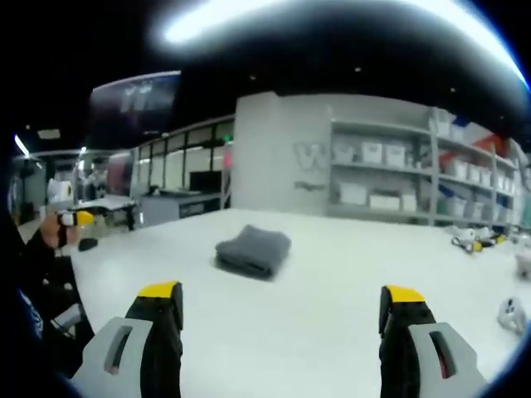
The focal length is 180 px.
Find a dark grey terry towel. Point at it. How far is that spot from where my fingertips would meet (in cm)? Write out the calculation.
Where the fingertips would meet: at (291, 278), depth ≈ 12.8 cm
Dark grey terry towel: at (257, 252), depth ≈ 41.2 cm
Ahead = object depth − fingertip depth = 41.2 − 12.8 = 28.4 cm
Right of the fingertips ≈ -5.8 cm
Down from the fingertips ≈ 5.5 cm
Straight-line distance = √(ahead² + right² + down²) = √(28.4² + (-5.8)² + 5.5²) = 29.5 cm
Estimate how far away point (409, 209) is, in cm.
197.5
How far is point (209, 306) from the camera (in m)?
0.262
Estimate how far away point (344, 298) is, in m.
0.302
